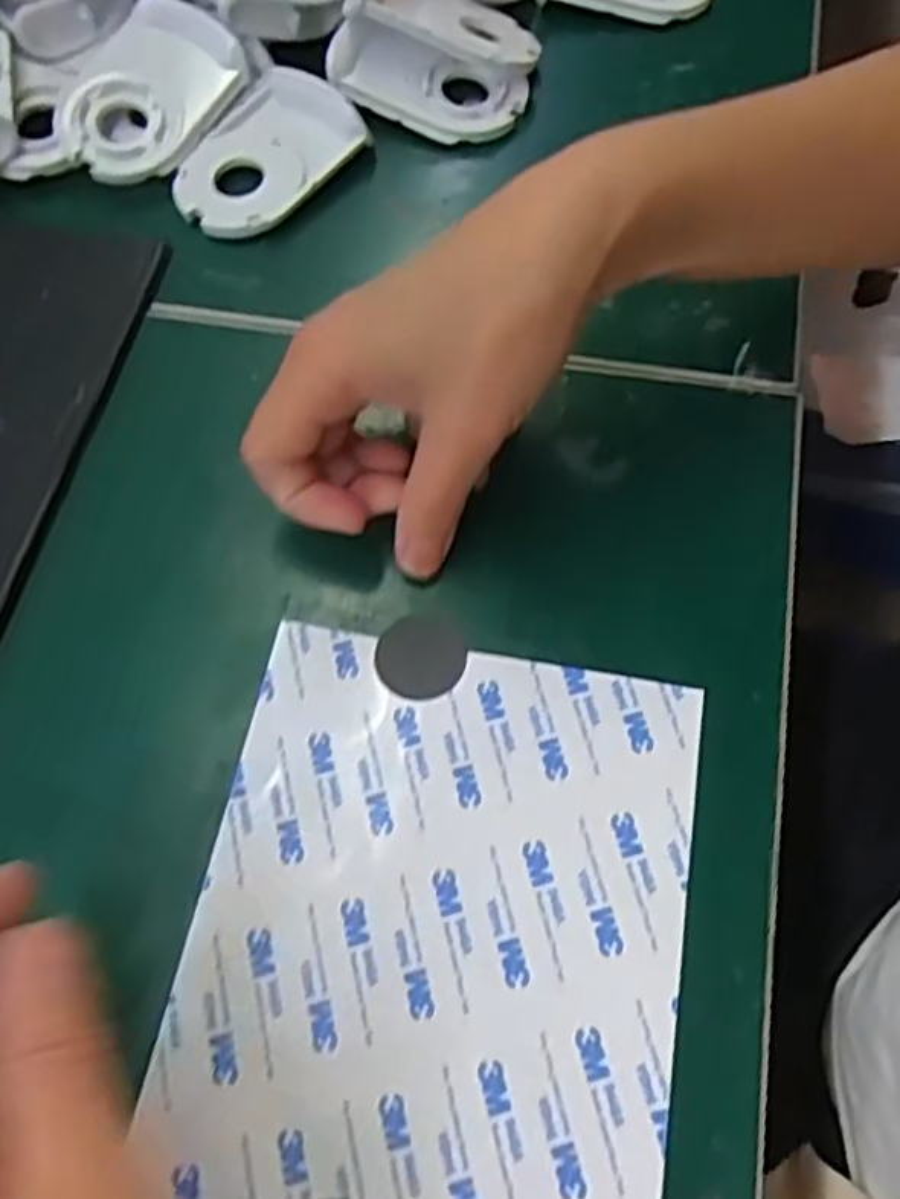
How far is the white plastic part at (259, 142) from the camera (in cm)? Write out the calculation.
Endpoints: (198, 227), (336, 90)
Physical size ≈ 8.1 cm
Apparent size = √((336 − 198)² + (227 − 90)²) = 194 px
Focal length ≈ 930 px
Depth = focal length × physical size / apparent size = 930 × 8.1 / 194 = 38.8 cm
